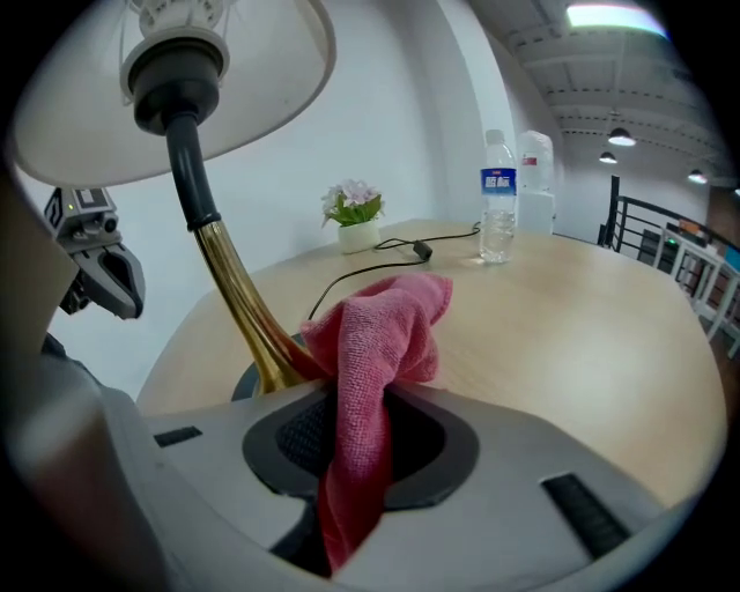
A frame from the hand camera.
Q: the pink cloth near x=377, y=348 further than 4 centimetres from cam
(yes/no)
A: Yes
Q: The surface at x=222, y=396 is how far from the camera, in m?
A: Roughly 0.157 metres.
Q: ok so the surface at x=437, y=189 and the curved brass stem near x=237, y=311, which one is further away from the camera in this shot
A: Farther: the surface at x=437, y=189
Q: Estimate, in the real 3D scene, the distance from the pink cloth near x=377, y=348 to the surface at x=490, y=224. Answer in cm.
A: They're about 32.5 centimetres apart.
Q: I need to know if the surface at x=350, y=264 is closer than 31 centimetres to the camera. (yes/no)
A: No
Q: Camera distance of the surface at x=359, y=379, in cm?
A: Somewhere near 8.3 centimetres.
